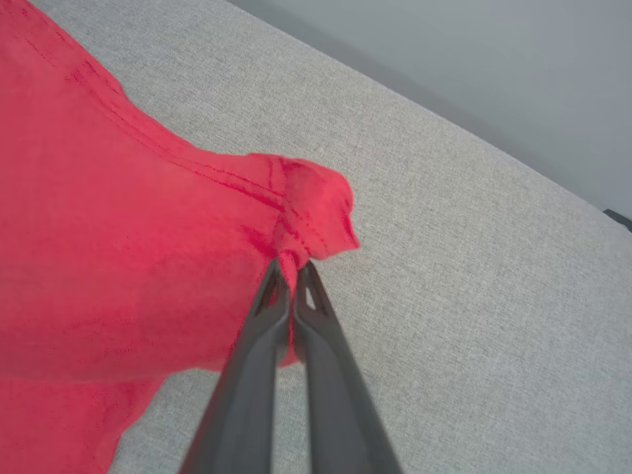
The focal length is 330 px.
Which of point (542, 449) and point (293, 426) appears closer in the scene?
point (293, 426)

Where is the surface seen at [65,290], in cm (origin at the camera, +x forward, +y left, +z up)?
(15.6, 13.2, -2.9)

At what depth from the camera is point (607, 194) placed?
1.475ft

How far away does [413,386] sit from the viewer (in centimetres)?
20.8

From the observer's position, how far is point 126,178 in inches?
7.05

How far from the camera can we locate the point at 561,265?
26.1cm

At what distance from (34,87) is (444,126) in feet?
0.944

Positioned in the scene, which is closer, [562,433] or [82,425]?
[82,425]

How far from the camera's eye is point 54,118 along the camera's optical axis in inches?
6.86

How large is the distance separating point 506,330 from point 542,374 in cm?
4.0

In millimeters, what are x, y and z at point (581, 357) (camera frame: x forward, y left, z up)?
(249, -190, -87)

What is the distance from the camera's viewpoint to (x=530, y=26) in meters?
0.313

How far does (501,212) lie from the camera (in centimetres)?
25.8

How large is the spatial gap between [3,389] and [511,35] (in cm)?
47.8

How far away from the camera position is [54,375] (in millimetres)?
150

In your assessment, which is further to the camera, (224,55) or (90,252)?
(224,55)

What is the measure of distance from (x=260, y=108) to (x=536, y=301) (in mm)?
238

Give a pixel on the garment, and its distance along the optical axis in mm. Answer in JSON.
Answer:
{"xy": [55, 218], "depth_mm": 164}
